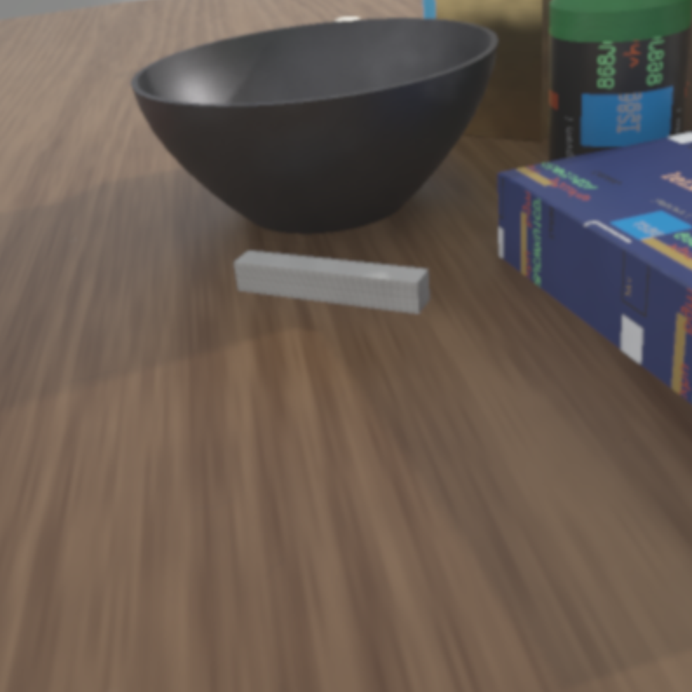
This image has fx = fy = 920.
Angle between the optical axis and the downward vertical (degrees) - 61°
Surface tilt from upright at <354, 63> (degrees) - 24°
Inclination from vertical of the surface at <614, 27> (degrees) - 0°
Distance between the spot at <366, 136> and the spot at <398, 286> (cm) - 7.0 cm
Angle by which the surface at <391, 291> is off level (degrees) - 90°
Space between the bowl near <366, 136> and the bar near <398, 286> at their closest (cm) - 3.0 cm
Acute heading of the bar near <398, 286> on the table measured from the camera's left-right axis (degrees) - 24°
